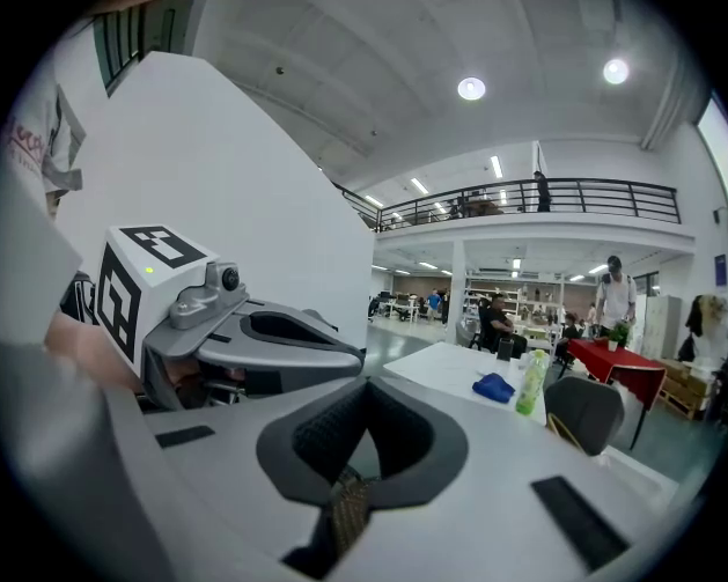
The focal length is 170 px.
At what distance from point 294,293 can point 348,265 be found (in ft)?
2.973

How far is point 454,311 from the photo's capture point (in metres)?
3.333

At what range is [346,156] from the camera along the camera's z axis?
4.781 m

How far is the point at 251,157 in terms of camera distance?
1371 mm

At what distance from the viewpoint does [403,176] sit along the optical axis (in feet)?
16.191

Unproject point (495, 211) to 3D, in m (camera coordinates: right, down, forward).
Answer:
(2.855, -1.742, 3.063)

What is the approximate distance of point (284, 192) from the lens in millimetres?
1699

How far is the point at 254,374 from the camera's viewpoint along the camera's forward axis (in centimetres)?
8.0

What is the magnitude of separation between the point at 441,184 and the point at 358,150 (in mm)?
2788

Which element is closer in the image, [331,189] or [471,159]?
[331,189]

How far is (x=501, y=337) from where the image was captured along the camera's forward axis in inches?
82.51

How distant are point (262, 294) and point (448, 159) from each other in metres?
5.385

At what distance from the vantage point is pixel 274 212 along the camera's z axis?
1.662 metres

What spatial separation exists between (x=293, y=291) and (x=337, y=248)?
32.96 inches

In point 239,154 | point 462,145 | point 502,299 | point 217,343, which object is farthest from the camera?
point 462,145

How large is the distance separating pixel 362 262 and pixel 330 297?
80.6cm

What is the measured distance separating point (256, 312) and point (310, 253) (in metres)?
2.040

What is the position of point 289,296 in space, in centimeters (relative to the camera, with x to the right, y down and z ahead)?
(-83.4, 6.5, 188.7)

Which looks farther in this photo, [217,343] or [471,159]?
[471,159]

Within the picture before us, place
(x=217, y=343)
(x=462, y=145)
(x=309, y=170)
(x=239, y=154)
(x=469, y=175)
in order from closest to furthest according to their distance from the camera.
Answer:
1. (x=217, y=343)
2. (x=239, y=154)
3. (x=309, y=170)
4. (x=462, y=145)
5. (x=469, y=175)

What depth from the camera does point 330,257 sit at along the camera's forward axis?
7.372 feet

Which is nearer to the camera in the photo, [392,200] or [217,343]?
[217,343]

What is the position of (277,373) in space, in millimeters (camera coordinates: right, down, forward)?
(-47, 44, 84)
